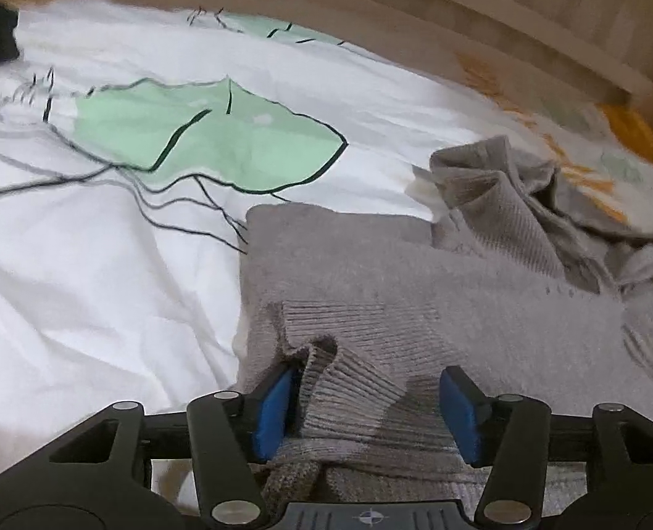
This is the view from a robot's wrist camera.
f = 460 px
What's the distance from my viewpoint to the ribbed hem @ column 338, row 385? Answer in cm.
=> 13.7
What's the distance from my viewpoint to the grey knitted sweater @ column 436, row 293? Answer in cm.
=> 18.6
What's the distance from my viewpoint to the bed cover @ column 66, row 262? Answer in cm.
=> 16.2
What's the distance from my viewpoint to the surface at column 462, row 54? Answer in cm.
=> 95.8
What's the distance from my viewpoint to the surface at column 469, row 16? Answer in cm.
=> 97.5
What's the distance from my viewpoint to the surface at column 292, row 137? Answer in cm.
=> 33.5
